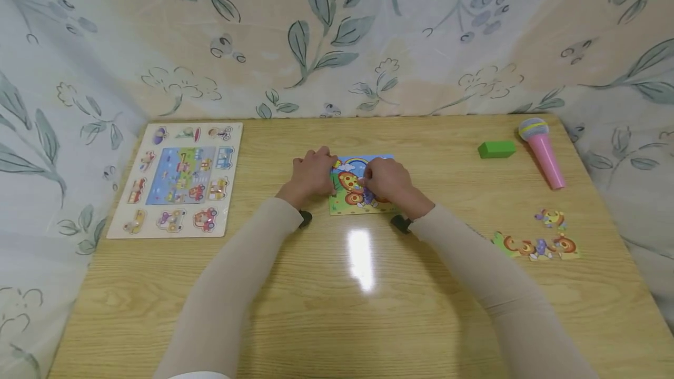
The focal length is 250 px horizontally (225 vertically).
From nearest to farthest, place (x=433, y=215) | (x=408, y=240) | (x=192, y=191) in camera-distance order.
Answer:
1. (x=433, y=215)
2. (x=408, y=240)
3. (x=192, y=191)

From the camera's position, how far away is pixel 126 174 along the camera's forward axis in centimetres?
53.1

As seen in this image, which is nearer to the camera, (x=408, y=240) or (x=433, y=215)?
(x=433, y=215)

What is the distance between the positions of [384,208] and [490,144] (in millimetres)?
287

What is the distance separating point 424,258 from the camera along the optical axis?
1.509 ft

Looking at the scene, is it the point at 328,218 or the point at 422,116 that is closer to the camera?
the point at 328,218

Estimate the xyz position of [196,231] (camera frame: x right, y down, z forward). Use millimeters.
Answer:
(-267, 90, 475)

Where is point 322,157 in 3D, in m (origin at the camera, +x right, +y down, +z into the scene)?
(-0.024, -0.067, 0.460)

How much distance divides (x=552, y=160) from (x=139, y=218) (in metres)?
0.850

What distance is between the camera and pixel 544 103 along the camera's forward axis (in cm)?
58.2

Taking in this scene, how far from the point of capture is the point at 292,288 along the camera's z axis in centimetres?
43.6

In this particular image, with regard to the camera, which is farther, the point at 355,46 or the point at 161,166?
the point at 161,166

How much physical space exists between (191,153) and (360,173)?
37.7 cm

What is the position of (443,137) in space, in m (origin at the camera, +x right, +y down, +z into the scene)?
(0.252, -0.135, 0.576)

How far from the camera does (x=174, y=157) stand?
1.782 ft

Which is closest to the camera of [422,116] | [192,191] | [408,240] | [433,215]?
[433,215]

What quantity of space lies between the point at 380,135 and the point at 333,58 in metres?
0.216

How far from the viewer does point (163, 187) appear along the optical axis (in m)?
0.515

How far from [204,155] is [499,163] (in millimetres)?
651

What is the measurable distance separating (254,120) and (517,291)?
1.988 ft

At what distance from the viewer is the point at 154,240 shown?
47.2 centimetres

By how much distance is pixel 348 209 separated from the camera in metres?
0.497

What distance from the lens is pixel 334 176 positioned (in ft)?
1.724
